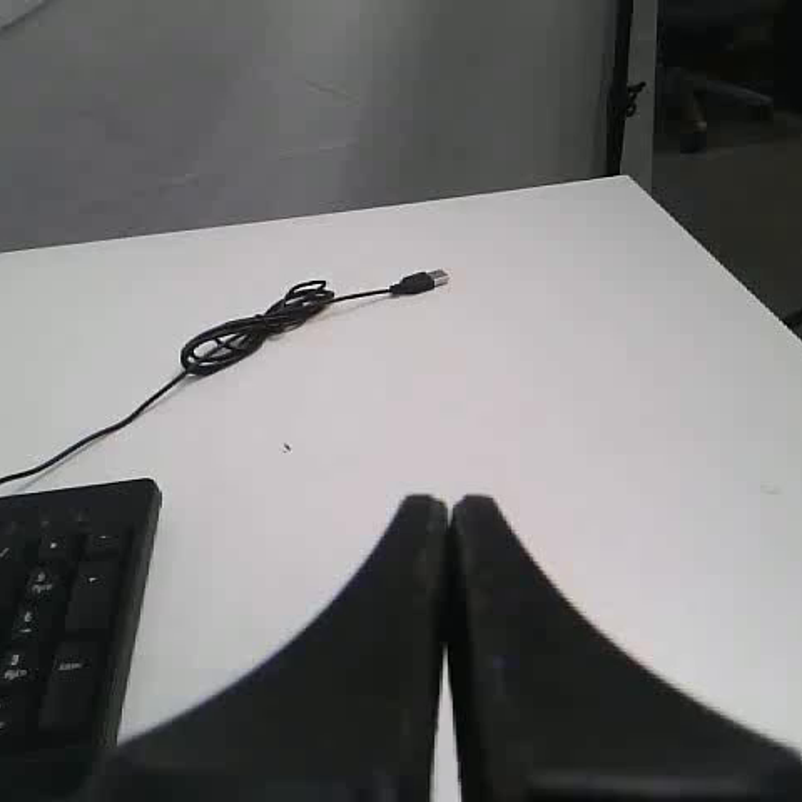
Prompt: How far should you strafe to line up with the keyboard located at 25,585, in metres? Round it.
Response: left by 0.16 metres

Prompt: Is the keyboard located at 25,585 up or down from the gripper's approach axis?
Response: down

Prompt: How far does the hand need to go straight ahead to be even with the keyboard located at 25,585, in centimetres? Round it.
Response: about 18 centimetres

